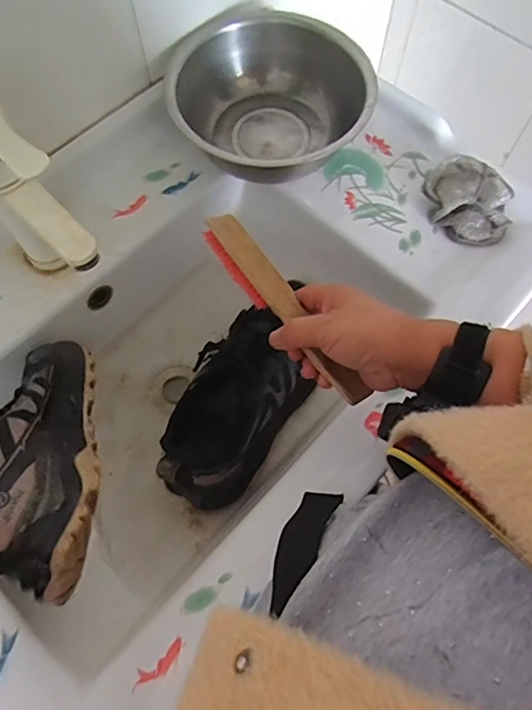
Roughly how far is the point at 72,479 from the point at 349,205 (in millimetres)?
405

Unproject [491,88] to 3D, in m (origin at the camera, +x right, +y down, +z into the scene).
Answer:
(0.364, -0.431, 0.828)

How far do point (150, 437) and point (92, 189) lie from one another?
11.25 inches

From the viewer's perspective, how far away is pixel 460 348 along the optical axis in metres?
0.353

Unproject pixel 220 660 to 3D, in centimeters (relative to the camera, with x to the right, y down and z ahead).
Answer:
(-1.9, 13.1, 22.1)

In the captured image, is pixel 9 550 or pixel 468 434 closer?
pixel 468 434

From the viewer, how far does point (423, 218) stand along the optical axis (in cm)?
56.4

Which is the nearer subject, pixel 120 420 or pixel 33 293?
pixel 33 293

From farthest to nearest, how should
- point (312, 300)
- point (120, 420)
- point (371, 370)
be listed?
point (120, 420)
point (312, 300)
point (371, 370)

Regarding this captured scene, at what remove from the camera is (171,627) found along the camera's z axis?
40.1cm

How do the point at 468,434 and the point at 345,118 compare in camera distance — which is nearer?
the point at 468,434

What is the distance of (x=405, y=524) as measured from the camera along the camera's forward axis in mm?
279

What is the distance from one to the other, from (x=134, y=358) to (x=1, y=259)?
18.4 cm

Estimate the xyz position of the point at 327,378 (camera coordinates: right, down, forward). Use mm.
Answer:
(49, 19, 411)

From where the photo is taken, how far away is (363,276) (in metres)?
0.568

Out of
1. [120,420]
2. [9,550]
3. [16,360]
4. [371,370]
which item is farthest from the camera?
[120,420]

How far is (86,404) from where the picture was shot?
1.465ft

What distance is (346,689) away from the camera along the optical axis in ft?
0.589

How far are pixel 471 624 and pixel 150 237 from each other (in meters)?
0.475

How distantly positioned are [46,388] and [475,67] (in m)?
0.804

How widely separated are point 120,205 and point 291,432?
31.5cm

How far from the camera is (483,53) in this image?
0.790 m

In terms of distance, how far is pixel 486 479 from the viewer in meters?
0.194
